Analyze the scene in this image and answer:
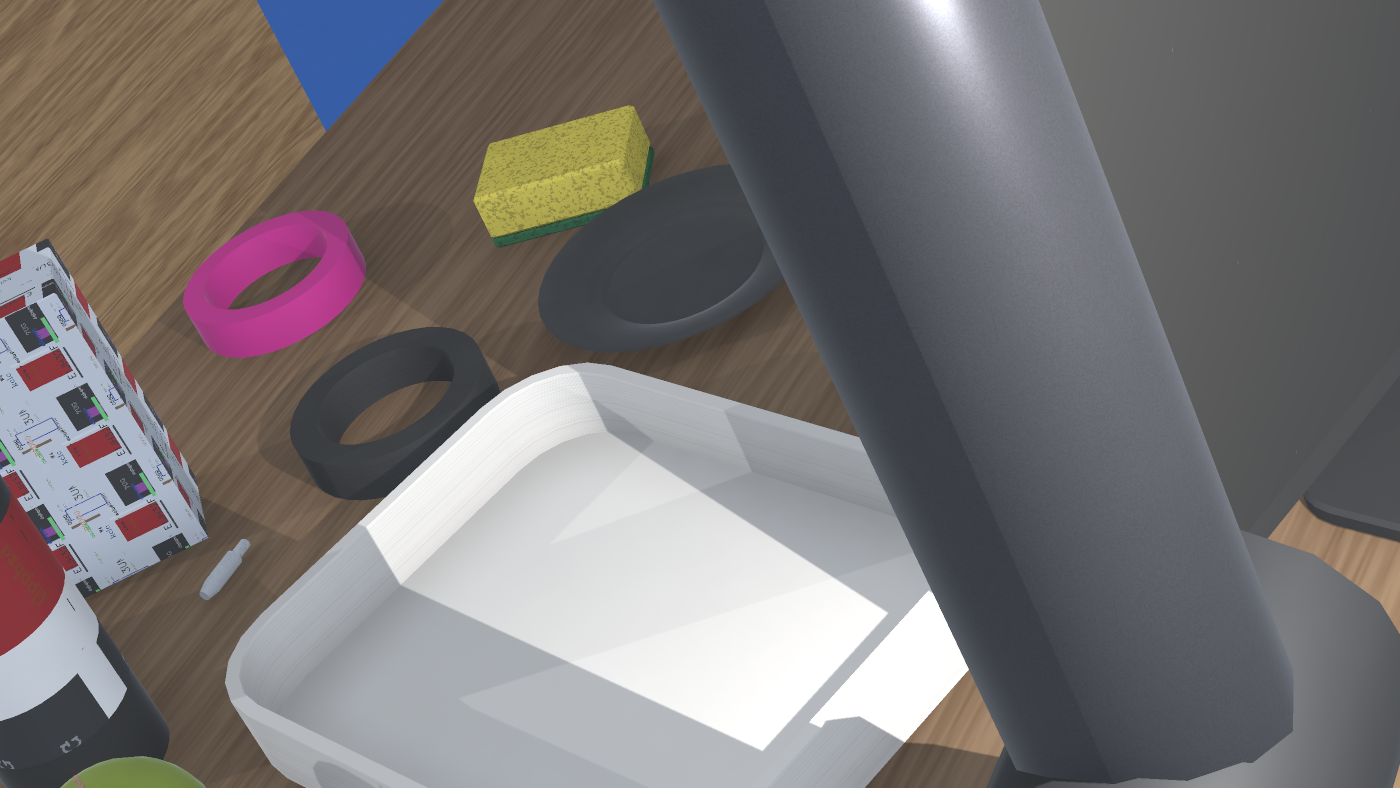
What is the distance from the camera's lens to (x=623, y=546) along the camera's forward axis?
1239mm

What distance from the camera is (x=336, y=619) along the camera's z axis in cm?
125.6

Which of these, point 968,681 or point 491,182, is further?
point 491,182

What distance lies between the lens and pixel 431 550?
1.287 metres

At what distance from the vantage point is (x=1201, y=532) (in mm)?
693

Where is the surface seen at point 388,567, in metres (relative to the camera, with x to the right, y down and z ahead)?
(-0.146, 0.081, 1.271)

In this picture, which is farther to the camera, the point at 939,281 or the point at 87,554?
the point at 87,554

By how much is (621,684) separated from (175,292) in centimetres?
199.3

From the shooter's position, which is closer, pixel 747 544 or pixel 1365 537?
pixel 1365 537

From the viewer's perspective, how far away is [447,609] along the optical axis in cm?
125.0

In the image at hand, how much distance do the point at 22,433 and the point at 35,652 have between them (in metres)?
0.169

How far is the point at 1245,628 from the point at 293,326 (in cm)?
86.2

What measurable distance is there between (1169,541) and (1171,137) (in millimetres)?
205

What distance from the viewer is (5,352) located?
4.238 ft

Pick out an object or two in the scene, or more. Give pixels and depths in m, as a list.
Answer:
- tray (606, 607): 1.209 m
- plug (224, 570): 1.333 m

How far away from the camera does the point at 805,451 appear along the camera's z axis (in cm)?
120.0

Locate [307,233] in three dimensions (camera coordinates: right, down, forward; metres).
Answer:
(-0.224, -0.092, 1.548)

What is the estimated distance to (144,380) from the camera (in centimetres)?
152.1
